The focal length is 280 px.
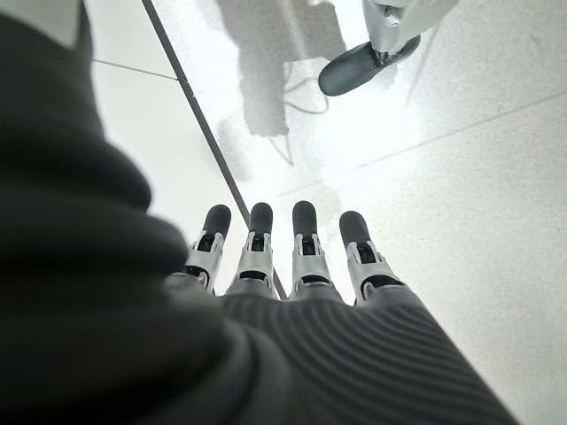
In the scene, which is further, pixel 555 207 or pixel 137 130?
pixel 555 207

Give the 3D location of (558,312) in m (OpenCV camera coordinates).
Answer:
(0.587, 0.235, 0.566)

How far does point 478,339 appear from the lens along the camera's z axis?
0.602m

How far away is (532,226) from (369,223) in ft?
0.950

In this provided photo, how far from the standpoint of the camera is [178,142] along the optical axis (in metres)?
0.443

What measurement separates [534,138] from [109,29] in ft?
2.315

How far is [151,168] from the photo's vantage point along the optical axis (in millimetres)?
357

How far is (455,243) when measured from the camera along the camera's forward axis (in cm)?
56.7

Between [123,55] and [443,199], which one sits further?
[443,199]

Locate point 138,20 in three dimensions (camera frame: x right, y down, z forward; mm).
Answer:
(-204, -283, 457)

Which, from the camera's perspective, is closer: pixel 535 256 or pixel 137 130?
pixel 137 130

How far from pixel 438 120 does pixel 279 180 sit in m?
0.317

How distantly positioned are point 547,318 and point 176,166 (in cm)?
77.6

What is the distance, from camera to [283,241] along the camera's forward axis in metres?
0.633

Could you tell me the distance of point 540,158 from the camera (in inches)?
20.09

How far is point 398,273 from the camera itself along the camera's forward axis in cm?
60.1

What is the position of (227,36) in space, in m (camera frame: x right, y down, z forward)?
(-0.074, -0.312, 0.551)

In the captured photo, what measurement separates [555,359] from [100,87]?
957mm

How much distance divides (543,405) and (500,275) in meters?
0.333

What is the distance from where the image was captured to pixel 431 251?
0.578 metres

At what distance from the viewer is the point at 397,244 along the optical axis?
58.7 cm
